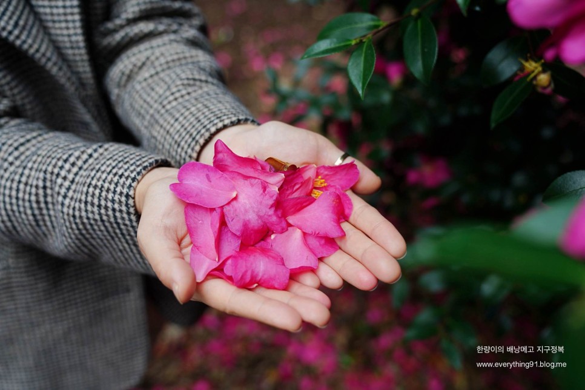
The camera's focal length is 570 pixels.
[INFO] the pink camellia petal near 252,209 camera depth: 15 in
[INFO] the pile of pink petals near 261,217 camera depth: 16 in
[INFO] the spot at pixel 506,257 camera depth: 8 in
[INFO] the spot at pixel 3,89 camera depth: 17 in
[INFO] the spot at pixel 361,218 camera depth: 16 in
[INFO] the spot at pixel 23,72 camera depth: 18 in
